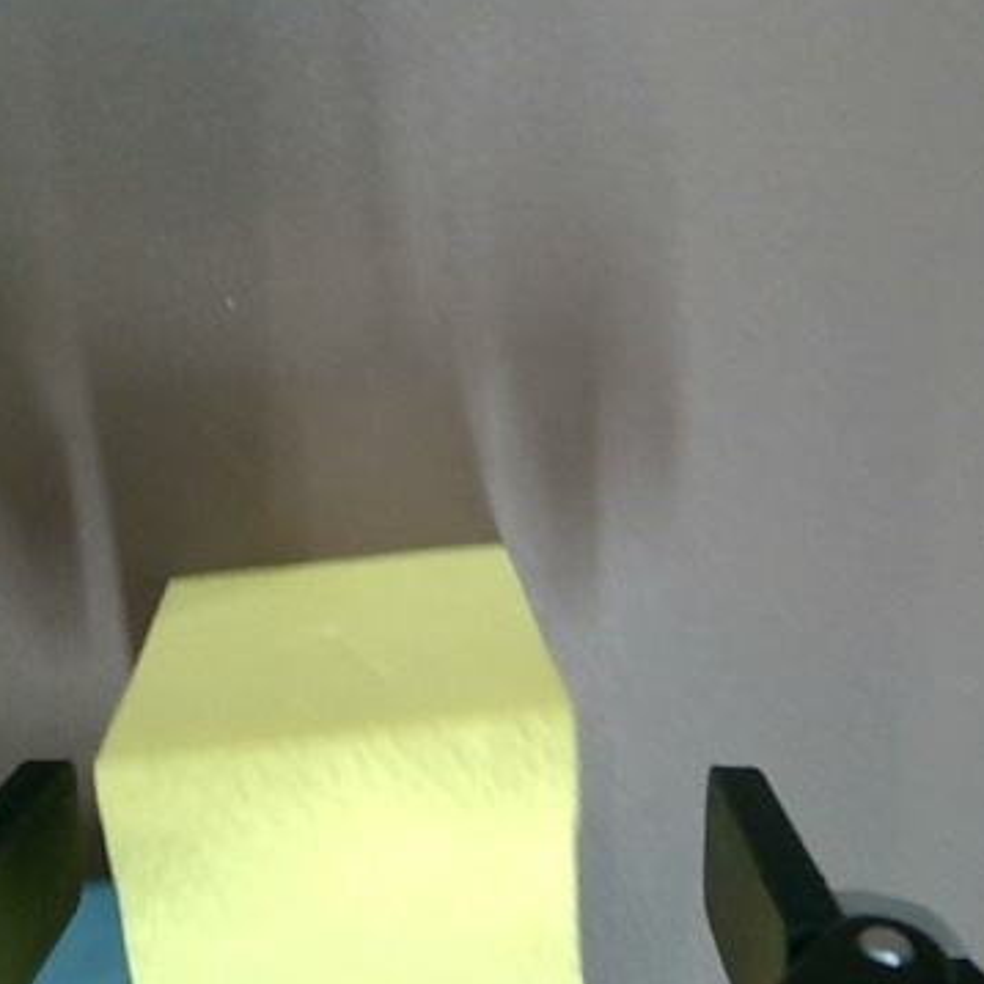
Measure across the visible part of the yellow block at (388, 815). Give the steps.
Physical span ≈ 5.6 cm
Endpoints: (105, 831), (575, 806)
Apparent span = √((575 - 105)² + (831 - 806)²) = 471 px
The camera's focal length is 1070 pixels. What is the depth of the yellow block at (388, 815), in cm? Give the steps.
Distance from the camera = focal length · physical span / apparent span = 1070 · 5.6 / 471 = 12.7 cm
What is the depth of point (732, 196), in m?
0.183
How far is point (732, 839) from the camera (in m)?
0.137
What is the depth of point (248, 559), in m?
0.189
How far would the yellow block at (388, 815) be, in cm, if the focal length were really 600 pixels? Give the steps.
Distance from the camera = focal length · physical span / apparent span = 600 · 5.6 / 471 = 7.1 cm
